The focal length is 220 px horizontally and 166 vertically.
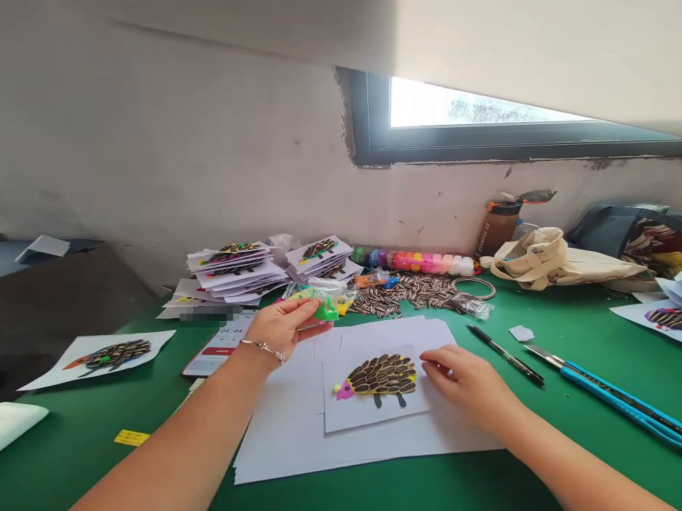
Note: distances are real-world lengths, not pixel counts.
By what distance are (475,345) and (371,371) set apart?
0.18 m

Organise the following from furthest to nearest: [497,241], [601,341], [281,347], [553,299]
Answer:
[497,241] > [553,299] > [601,341] > [281,347]

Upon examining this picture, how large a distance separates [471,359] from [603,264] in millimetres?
421

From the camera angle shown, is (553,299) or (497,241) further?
(497,241)

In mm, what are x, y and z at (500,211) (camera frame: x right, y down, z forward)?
(387, -142, 491)

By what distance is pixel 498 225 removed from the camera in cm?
49.6

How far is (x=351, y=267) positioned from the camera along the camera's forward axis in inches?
22.63

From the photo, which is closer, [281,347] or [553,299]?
[281,347]

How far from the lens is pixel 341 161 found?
49.6 centimetres

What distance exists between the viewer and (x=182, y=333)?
24.64 inches

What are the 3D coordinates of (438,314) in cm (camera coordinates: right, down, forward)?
(19.5, 15.4, 41.7)

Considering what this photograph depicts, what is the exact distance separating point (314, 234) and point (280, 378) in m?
0.43

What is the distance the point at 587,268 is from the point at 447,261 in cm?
26.5

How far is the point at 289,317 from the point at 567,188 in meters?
0.70

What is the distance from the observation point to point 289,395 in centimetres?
30.8

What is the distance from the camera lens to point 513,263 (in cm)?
45.0

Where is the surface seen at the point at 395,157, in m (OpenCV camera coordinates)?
(0.124, -0.289, 0.478)

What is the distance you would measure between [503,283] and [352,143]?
53.9 cm

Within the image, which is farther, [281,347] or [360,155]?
[360,155]

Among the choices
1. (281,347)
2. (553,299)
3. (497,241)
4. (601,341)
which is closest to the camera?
(281,347)

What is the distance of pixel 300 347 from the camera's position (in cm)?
38.3

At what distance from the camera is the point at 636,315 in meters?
0.35

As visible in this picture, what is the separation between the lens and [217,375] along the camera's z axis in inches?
9.33
